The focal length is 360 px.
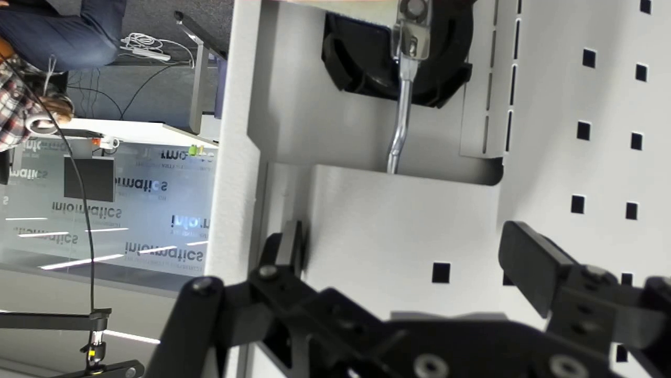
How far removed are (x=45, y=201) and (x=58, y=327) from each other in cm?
339.1

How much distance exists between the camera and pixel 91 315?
725mm

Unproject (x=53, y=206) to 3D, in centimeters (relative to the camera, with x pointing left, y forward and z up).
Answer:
(257.3, 334.6, -16.3)

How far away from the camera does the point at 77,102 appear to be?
3244 millimetres

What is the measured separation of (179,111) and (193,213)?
0.887 metres

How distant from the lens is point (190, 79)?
3077mm

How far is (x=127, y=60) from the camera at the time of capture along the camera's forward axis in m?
3.090

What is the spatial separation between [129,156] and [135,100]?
0.504 metres

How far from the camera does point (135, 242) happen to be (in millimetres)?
3146

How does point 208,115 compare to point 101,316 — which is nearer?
point 101,316

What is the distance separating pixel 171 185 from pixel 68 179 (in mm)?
750

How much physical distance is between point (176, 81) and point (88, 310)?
2144 mm

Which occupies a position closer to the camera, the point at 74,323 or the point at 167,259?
the point at 74,323

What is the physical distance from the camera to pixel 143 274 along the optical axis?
10.158 ft

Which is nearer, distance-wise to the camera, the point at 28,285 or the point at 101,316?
the point at 101,316

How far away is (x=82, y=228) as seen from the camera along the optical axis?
10.716 ft

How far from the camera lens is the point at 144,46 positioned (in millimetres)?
2777

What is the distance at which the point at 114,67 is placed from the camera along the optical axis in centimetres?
321.0

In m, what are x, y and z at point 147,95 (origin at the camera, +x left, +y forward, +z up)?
(1.591, 3.131, 0.808)

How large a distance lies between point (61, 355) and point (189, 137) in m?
2.456

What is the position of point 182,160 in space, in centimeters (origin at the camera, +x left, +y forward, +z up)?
(129.1, 313.5, 24.1)
